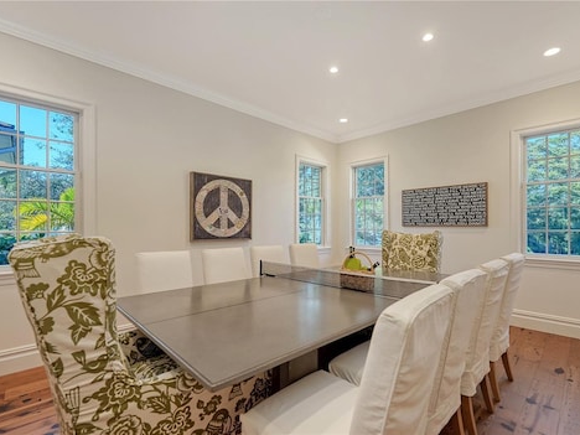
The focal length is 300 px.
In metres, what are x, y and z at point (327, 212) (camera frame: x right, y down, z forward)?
(0.72, -0.09, 5.43)

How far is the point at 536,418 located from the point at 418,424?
1513 mm

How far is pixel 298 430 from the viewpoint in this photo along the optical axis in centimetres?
105

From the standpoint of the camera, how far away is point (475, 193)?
3.72 m

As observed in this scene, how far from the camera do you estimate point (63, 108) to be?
2973 millimetres

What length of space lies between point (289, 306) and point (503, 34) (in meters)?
2.92

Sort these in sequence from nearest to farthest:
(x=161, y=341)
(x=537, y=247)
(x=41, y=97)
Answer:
1. (x=161, y=341)
2. (x=41, y=97)
3. (x=537, y=247)

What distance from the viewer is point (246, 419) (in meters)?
1.17

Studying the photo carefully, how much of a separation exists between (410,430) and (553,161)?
3.80 m

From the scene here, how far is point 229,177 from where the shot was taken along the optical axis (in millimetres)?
4017

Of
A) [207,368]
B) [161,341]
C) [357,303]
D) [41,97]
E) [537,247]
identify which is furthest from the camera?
[537,247]

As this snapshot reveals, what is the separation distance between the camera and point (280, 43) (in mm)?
2769

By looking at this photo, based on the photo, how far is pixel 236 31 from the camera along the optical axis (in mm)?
2626

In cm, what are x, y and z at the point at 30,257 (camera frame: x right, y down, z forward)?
(-83, 13, 103)

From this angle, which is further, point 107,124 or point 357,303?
point 107,124

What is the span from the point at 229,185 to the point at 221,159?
358 mm

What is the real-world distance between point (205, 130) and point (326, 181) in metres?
2.38

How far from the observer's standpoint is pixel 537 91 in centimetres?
327

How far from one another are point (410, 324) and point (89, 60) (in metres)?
3.67

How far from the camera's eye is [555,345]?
2.82m

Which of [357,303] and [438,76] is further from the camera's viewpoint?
[438,76]

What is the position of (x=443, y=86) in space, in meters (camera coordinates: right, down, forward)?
(1.85, -1.58, 3.44)
